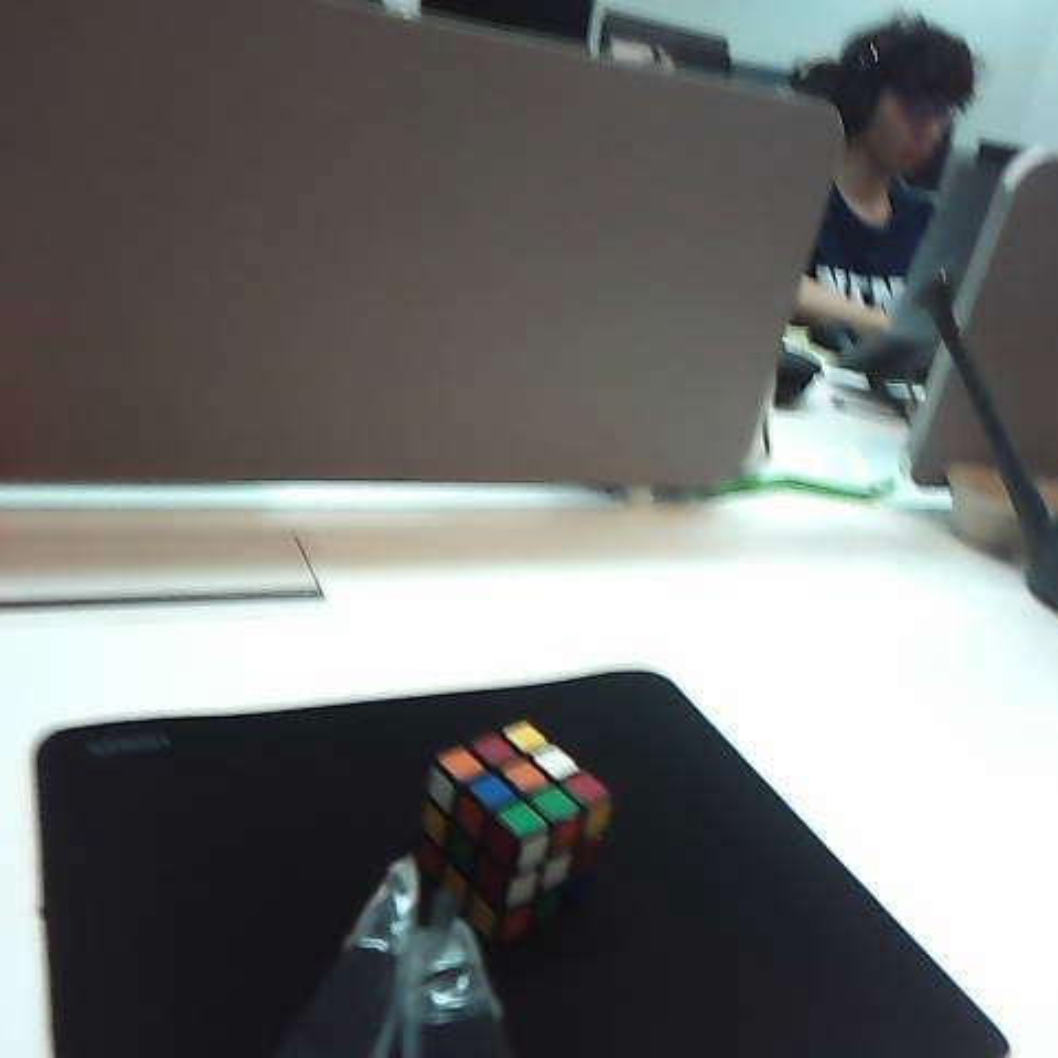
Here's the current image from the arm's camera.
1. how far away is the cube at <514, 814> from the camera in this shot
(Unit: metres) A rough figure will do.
roughly 0.40 metres
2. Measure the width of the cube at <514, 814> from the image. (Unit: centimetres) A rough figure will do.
roughly 9 centimetres
